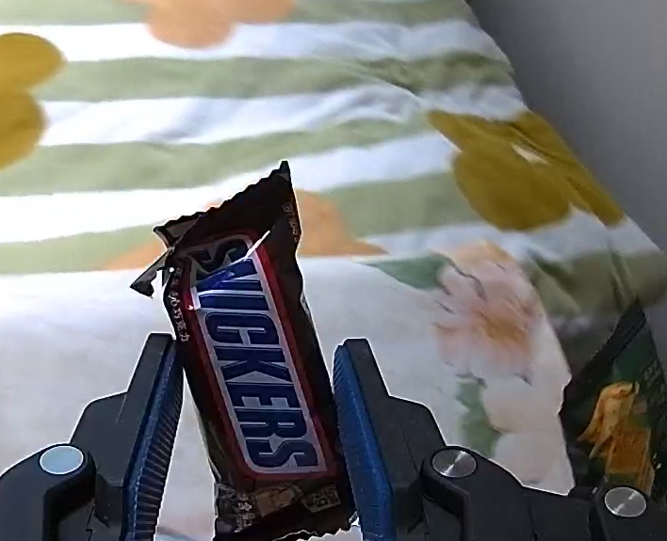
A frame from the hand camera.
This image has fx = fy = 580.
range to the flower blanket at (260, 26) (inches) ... 30
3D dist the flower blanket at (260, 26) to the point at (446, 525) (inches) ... 31
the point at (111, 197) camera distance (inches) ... 22
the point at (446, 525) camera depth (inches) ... 3
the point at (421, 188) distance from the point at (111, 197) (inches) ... 13
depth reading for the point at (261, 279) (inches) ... 4
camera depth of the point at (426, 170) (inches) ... 26
